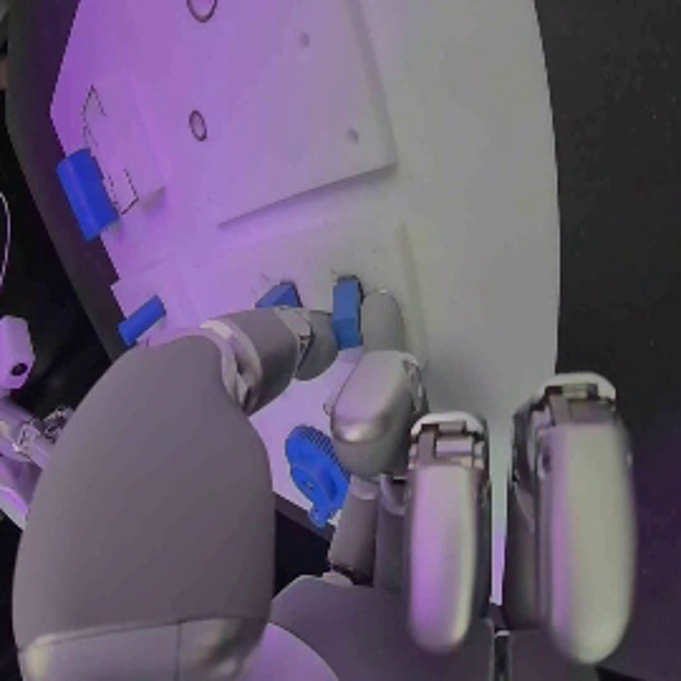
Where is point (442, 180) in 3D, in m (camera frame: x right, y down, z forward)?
(0.035, -0.043, 0.109)

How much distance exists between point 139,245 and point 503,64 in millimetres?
273

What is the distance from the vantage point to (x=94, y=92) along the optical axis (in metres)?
0.153

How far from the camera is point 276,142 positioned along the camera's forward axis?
0.128 m

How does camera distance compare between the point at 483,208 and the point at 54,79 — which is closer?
the point at 483,208

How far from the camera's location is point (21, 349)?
10.29 inches

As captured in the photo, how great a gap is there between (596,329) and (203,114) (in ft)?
0.583

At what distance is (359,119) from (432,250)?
0.149 ft

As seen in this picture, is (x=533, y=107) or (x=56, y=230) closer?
(x=533, y=107)

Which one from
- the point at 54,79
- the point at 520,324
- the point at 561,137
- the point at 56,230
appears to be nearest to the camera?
the point at 561,137

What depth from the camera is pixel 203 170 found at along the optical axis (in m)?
0.158

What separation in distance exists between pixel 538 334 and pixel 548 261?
0.024m

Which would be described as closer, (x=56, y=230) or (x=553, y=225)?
(x=553, y=225)

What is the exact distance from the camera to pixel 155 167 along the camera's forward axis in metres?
0.185

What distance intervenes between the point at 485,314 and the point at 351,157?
0.218 ft

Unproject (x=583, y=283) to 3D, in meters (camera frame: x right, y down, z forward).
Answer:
(0.081, -0.017, 0.097)

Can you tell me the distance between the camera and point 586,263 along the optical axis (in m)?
0.094

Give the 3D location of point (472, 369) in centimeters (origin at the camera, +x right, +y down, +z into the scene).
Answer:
(5.6, 0.9, 13.7)

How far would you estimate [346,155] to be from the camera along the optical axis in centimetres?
11.6

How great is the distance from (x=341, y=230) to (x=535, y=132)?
7.5cm

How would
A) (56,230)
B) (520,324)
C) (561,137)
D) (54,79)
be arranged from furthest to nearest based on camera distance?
(56,230)
(54,79)
(520,324)
(561,137)

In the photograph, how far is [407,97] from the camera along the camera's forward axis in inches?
3.96

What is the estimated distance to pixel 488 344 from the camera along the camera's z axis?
128 millimetres
